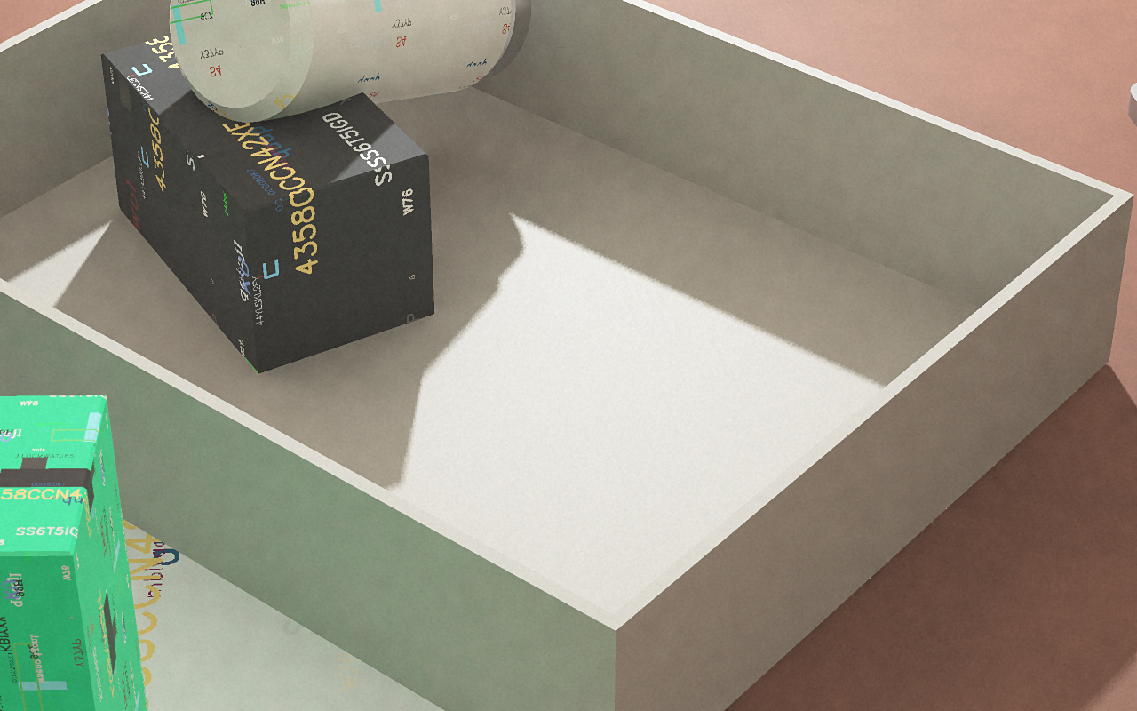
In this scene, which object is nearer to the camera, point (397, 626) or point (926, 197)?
point (397, 626)

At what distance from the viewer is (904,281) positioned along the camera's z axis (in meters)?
1.046

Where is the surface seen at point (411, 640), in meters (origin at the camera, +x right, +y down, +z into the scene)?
(-0.050, 0.091, 0.851)

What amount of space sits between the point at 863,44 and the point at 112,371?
44.5cm

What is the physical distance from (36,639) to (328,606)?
274 millimetres

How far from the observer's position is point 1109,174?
111.5cm

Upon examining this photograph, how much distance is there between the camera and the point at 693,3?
1.232m

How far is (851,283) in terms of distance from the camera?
104.5 cm

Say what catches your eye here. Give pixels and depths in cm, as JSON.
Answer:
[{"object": "box", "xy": [273, 210], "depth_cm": 96.0}]

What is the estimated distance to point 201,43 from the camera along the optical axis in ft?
3.270

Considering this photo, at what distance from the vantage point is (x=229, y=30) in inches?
38.88

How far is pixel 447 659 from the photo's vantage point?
843 millimetres

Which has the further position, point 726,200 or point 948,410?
point 726,200

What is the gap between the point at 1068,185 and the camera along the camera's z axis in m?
0.975

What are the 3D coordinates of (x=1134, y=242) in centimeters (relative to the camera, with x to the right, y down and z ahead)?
(22.8, -4.6, 107.5)

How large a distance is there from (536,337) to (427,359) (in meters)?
0.043

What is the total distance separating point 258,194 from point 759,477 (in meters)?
0.207

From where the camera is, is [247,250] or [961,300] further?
[961,300]
